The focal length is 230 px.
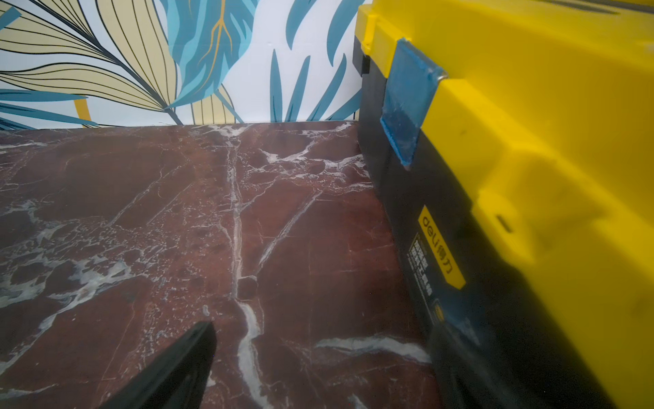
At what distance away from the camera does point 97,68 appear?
1.173 feet

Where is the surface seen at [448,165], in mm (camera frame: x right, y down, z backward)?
(59, -15, -106)

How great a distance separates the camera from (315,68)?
15.16 inches

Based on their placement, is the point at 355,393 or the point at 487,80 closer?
the point at 487,80

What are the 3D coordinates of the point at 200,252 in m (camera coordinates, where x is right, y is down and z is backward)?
(-0.120, 0.047, -0.228)

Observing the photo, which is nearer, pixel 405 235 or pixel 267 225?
pixel 405 235

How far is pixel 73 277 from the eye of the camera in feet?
0.689

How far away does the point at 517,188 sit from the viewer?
7.7 cm

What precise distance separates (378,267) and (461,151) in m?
0.145

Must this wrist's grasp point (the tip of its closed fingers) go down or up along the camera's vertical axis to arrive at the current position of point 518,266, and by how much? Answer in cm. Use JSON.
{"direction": "up", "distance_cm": 3.2}

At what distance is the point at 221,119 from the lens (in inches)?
16.78

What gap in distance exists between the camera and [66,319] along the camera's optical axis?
186 millimetres

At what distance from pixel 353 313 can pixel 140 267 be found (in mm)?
201

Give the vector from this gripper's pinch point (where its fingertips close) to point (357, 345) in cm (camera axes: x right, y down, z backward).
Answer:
(2.8, 5.2, -8.0)

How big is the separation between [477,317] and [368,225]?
146 mm

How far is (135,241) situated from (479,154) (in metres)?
0.297

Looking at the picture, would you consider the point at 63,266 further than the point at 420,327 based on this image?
Yes

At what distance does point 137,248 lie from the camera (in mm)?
230

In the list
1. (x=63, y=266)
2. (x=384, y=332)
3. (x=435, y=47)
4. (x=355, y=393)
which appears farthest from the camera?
(x=63, y=266)

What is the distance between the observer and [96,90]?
37.8cm

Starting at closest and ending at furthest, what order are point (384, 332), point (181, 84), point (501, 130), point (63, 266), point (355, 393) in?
point (501, 130), point (355, 393), point (384, 332), point (63, 266), point (181, 84)

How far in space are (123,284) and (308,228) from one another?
0.174 meters

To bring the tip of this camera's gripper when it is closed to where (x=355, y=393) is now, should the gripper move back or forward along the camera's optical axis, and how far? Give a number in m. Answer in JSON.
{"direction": "forward", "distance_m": 0.061}

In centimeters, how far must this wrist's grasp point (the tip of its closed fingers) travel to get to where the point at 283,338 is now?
10.1

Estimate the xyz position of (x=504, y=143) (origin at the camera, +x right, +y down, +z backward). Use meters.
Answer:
(0.062, -0.018, -0.078)

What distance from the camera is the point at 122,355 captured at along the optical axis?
0.170 metres

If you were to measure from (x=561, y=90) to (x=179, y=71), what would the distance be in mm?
457
